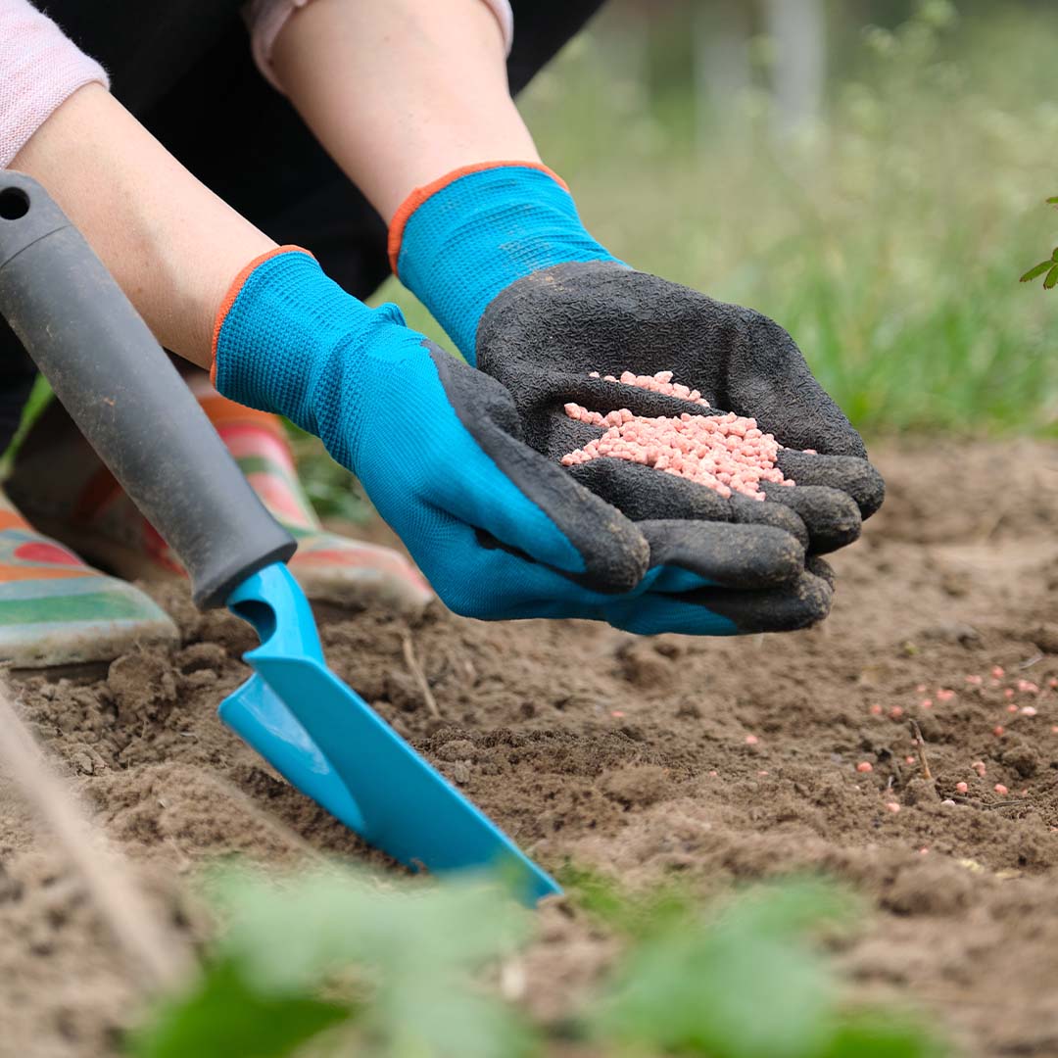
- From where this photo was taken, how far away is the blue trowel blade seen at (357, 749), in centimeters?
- 53.4 centimeters
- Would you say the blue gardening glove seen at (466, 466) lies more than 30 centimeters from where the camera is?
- yes
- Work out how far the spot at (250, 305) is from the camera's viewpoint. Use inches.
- 25.0 inches
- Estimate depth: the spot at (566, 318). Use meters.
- 0.669 meters
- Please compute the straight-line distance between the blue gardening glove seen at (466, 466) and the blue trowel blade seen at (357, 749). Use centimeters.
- 10.8 centimeters
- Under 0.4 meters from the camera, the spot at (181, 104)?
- no
